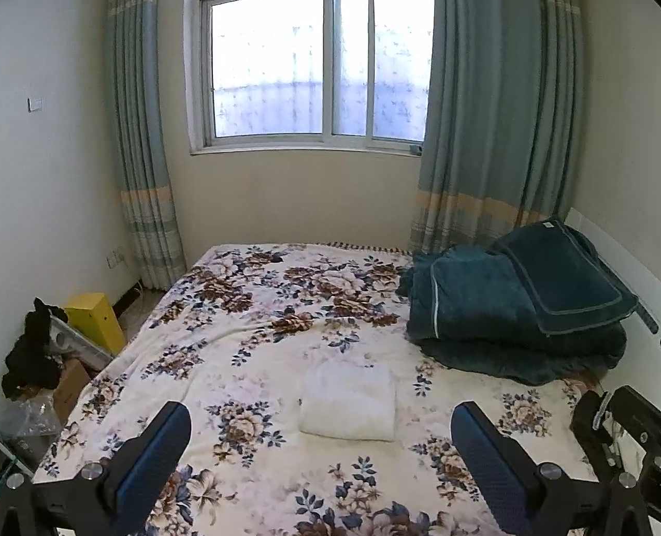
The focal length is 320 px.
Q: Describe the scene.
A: This is a bedroom with a large bed beneath a window framed by long curtains. A folded white cloth and a pile of dark teal bedding rest on the bed, and assorted items are piled on the floor to the left. Dark gripper parts show along the bottom of the view.
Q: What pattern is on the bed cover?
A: Floral
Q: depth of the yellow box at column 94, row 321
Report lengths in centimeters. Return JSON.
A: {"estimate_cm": 128.3}
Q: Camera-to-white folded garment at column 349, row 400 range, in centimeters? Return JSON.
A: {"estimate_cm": 73.0}
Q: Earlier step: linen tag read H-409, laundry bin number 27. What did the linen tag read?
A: H-409
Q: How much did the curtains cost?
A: The photo can't tell.
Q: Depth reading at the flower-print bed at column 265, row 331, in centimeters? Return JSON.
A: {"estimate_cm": 97.2}
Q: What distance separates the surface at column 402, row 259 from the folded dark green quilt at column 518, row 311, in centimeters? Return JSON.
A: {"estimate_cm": 71.9}
